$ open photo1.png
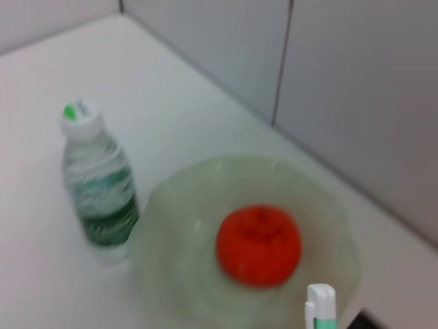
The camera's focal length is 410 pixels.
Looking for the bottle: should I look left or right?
left
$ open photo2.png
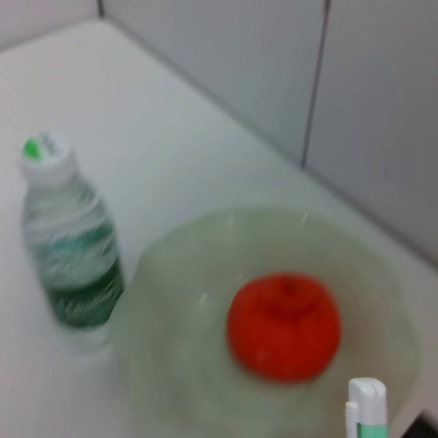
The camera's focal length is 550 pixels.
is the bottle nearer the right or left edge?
left
